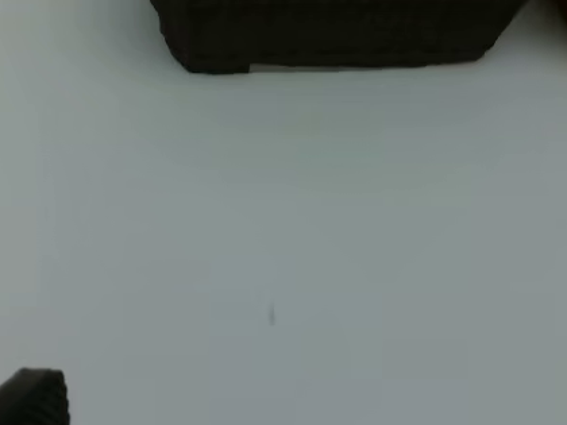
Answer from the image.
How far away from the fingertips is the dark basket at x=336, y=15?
approx. 43.2 cm

